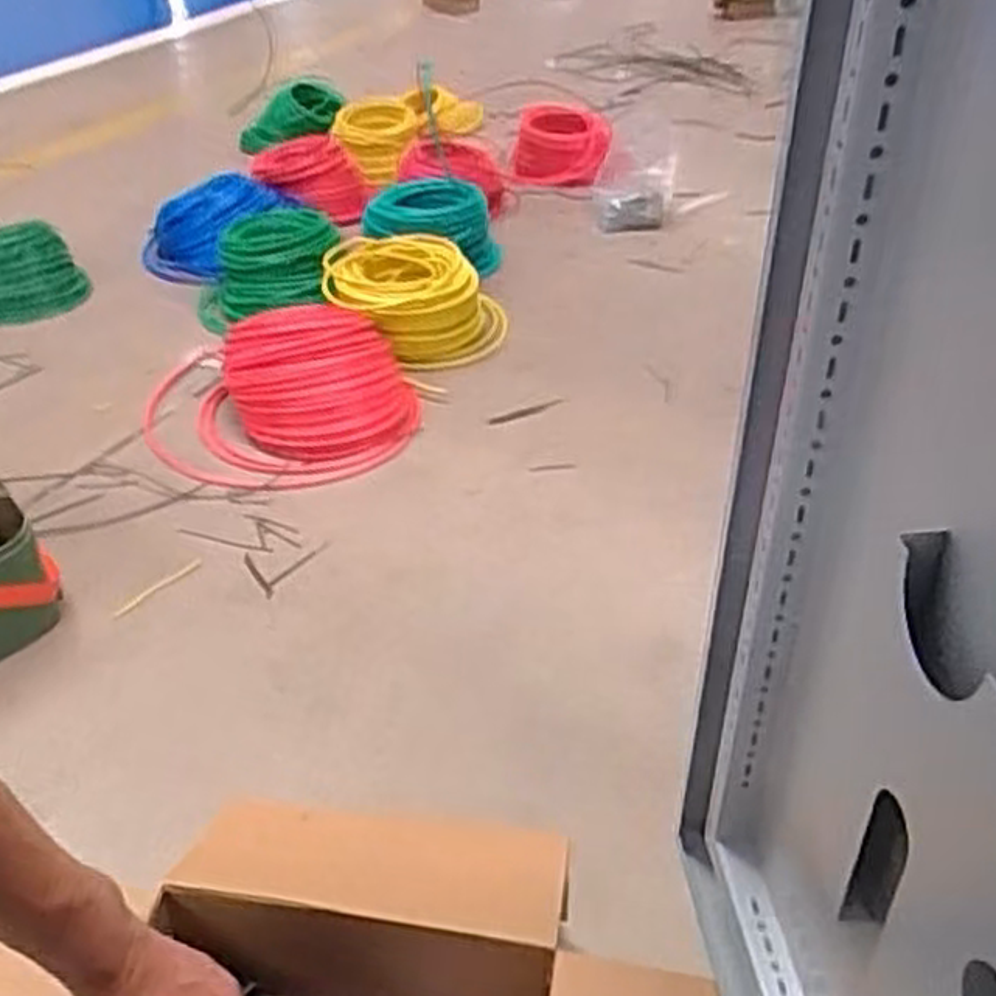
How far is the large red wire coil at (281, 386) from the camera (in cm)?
148.3
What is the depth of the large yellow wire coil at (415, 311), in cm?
163.2
